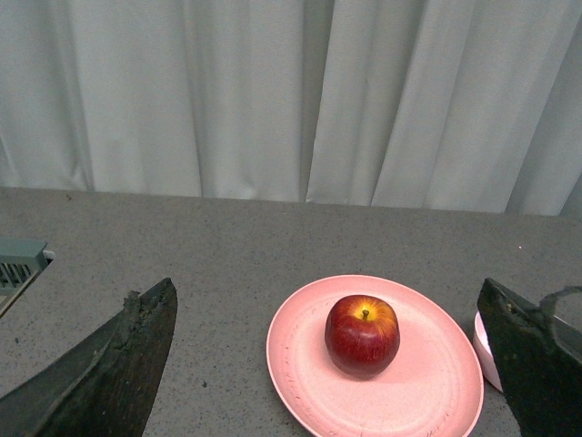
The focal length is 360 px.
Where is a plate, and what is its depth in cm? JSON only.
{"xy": [427, 393], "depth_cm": 37.5}
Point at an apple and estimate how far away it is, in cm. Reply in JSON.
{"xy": [362, 331], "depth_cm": 35.1}
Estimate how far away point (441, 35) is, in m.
0.531
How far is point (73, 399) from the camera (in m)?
0.060
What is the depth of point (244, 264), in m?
0.541
